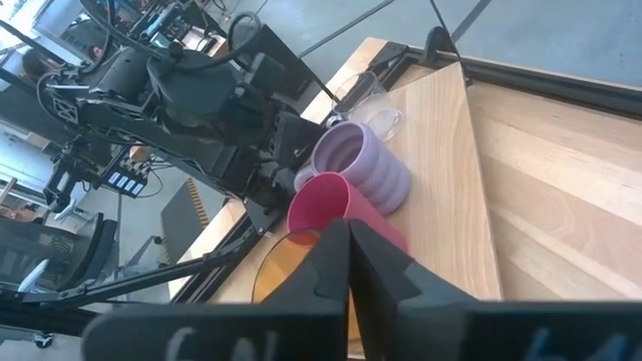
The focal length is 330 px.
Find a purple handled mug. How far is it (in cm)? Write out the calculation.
Position in the image: (344, 153)
Opposite edges: (312, 152), (410, 180)
Apparent span = √((410 - 312)² + (180 - 152)²) = 102 px
Actual span ≈ 12.6 cm
Depth = focal length × actual span / apparent span = 330 × 12.6 / 102 = 40.8 cm
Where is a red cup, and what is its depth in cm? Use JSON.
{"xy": [328, 199], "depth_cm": 34.4}
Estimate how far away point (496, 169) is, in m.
0.401
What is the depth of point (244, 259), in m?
0.635
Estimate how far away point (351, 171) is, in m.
0.349
